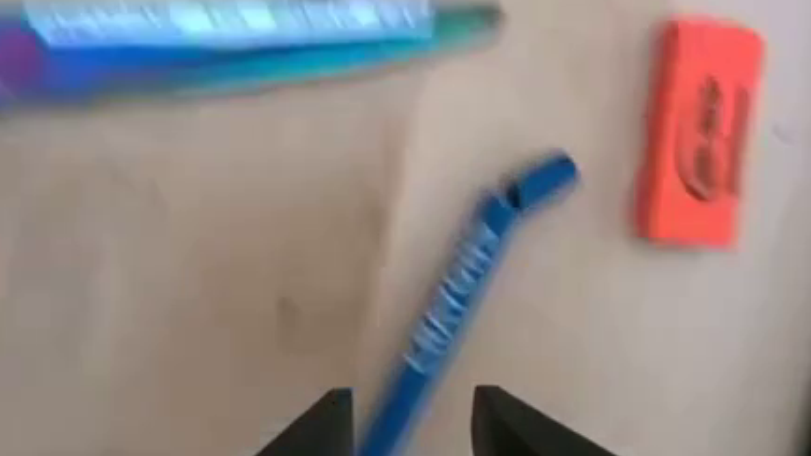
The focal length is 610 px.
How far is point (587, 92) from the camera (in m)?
0.128
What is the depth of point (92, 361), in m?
0.117
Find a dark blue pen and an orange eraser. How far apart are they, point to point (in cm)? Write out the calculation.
Dark blue pen: at (453, 305), depth ≈ 12.5 cm
Orange eraser: at (701, 135), depth ≈ 12.6 cm
Gap in the image plane ≈ 6.4 cm
Depth gap = 12.6 - 12.5 = 0.1 cm
Distance = sqrt(gap in the image plane^2 + depth gap^2) = sqrt(6.4^2 + 0.1^2) = 6.4 cm
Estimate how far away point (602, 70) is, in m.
0.128
